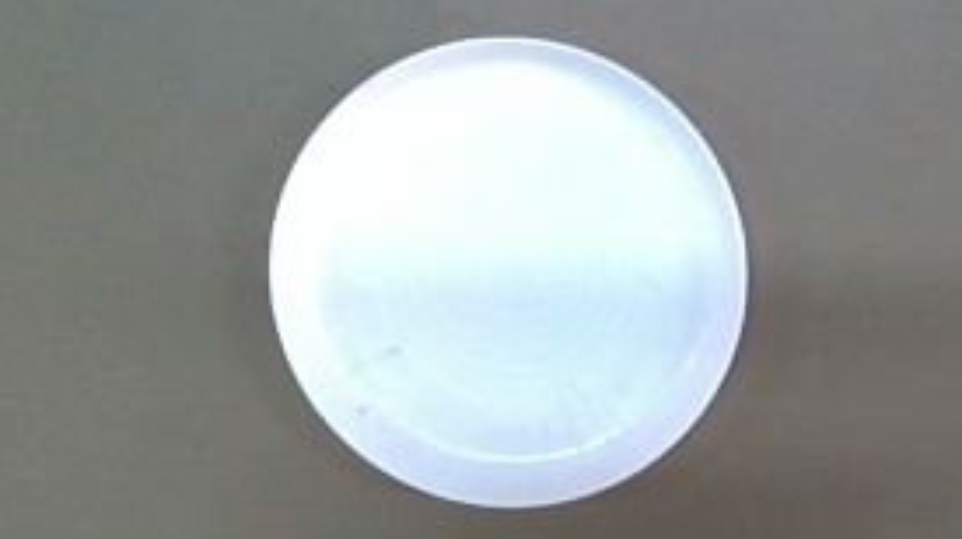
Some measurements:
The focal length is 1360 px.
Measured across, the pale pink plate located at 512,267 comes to 18 cm.
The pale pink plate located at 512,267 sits 53 cm from the camera.
